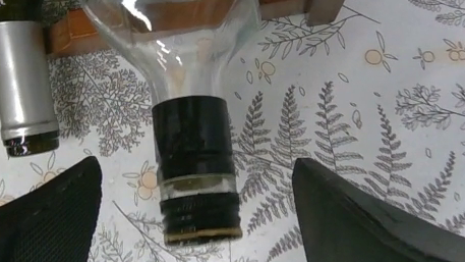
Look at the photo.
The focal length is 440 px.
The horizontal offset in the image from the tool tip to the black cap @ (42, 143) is 8.1 cm to the left.
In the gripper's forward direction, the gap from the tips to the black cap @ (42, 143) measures 5.2 cm.
